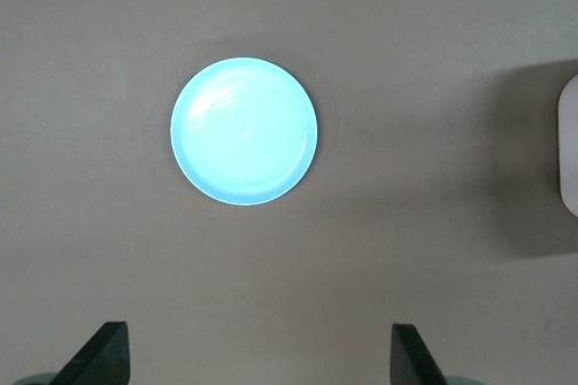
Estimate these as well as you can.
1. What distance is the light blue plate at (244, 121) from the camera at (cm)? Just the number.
57
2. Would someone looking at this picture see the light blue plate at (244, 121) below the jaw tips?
no
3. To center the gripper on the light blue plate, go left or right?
left
